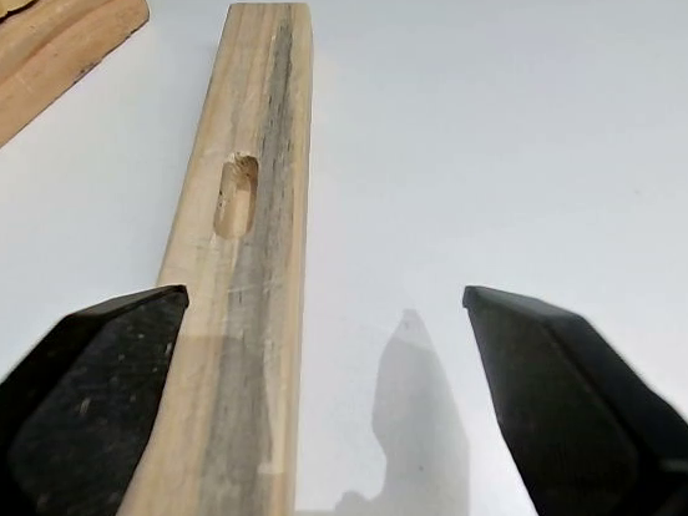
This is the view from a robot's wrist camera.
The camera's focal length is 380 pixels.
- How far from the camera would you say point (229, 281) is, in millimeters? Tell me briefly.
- Along the camera's viewing axis, point (229, 281) is 90 millimeters out.
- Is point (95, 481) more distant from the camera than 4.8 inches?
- No
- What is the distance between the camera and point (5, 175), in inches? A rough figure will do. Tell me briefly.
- From the lens, point (5, 175) is about 5 inches away.
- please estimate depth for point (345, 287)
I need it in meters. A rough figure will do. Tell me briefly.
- From the lens, point (345, 287) is about 0.12 meters away.
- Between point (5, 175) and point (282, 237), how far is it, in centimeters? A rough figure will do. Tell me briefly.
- In the real scene, point (282, 237) and point (5, 175) are separated by 11 centimeters, point to point.
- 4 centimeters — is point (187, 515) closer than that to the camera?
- No
